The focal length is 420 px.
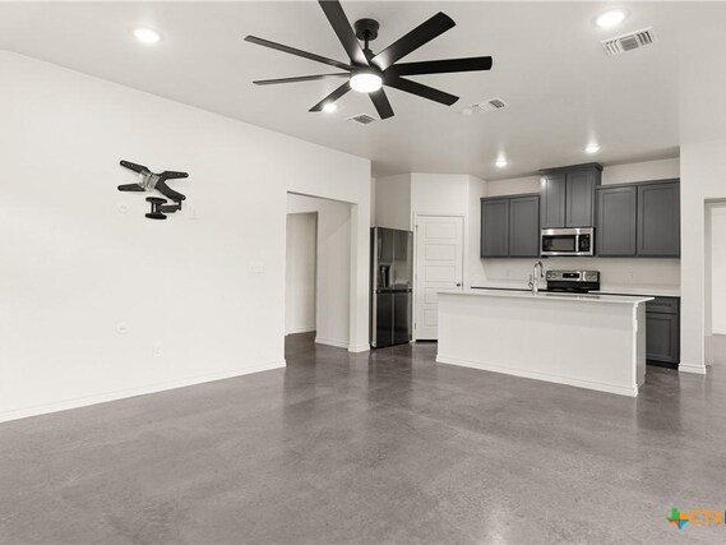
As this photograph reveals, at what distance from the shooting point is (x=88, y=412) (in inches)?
137

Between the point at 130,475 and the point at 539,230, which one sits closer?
the point at 130,475

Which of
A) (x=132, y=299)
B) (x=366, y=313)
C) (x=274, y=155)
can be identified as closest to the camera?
(x=132, y=299)

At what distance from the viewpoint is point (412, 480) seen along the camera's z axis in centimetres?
240

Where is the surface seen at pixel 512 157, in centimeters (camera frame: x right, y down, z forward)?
(216, -165, 610)

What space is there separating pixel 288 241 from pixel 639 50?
6188 millimetres

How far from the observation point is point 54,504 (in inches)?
85.0

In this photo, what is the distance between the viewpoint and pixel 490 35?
9.54 feet

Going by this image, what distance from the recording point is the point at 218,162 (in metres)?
4.56

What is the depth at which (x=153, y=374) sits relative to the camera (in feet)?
13.4

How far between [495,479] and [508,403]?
4.88 ft

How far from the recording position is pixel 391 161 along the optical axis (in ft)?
21.1

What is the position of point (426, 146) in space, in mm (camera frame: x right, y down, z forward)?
(843, -1663, 5585)

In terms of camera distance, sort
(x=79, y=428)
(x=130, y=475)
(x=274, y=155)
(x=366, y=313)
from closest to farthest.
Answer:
(x=130, y=475)
(x=79, y=428)
(x=274, y=155)
(x=366, y=313)

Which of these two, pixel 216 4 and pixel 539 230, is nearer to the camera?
pixel 216 4

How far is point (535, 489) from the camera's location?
2.31 m

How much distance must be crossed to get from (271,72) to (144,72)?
1.07m

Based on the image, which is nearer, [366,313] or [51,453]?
[51,453]

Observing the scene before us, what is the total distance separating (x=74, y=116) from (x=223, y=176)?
1.39 m

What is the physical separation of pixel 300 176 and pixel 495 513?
432 cm

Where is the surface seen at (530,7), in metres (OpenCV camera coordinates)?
(1.02, -1.62, 2.58)

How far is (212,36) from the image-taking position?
3.00 m

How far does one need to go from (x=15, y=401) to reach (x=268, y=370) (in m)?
2.29
